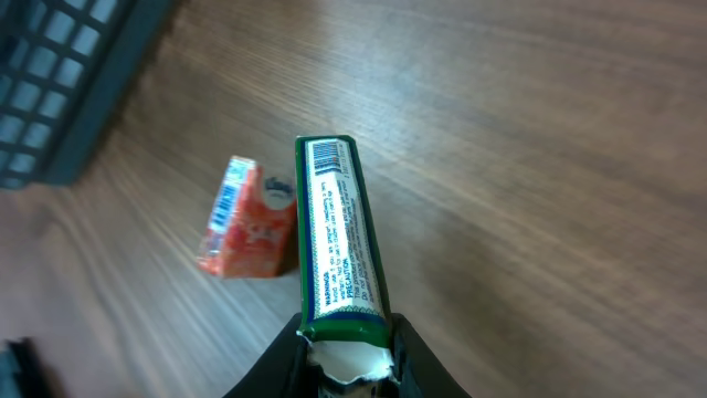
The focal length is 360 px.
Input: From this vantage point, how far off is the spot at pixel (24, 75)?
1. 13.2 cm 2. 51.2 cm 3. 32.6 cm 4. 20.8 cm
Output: 3
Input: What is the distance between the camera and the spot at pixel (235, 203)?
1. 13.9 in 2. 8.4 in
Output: 2
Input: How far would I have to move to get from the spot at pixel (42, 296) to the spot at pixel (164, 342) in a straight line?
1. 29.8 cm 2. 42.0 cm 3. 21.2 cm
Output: 3
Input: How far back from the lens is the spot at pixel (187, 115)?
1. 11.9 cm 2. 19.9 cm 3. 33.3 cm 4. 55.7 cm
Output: 3
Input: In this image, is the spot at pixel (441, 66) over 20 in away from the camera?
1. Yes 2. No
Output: 2
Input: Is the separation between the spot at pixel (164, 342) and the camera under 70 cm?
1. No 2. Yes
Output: 2
